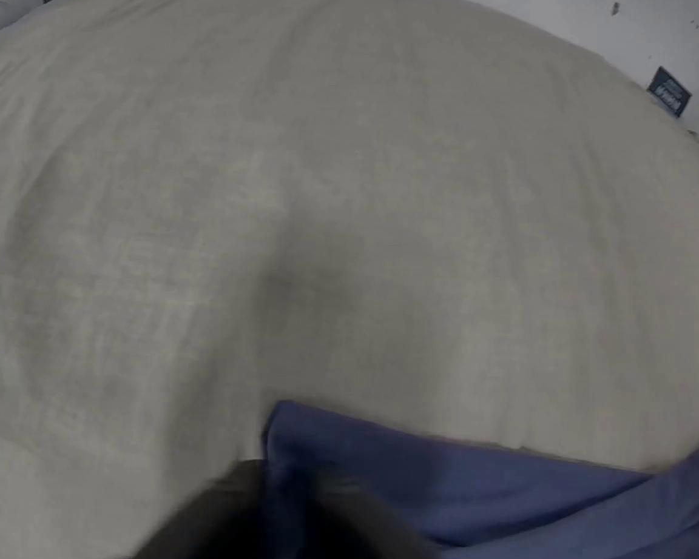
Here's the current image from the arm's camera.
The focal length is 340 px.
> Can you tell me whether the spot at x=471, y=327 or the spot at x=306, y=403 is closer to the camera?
spot at x=306, y=403
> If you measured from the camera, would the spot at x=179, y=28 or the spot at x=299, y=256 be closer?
spot at x=299, y=256
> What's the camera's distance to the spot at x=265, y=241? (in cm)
14.7
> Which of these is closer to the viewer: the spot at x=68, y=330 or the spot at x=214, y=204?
spot at x=68, y=330
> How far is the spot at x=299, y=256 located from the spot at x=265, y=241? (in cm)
1.7
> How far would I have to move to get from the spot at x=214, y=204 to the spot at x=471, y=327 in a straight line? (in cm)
13.0
